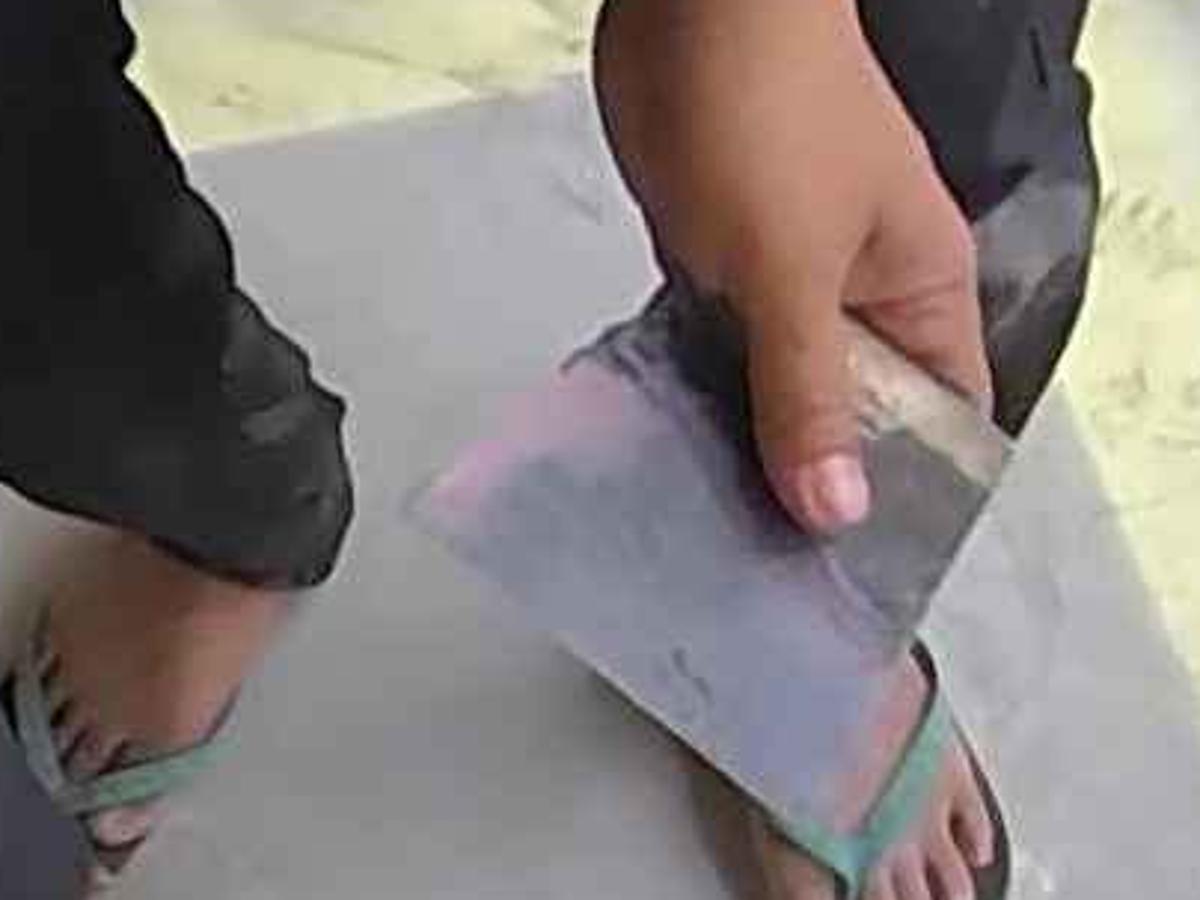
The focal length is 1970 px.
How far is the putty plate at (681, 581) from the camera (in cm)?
44.3
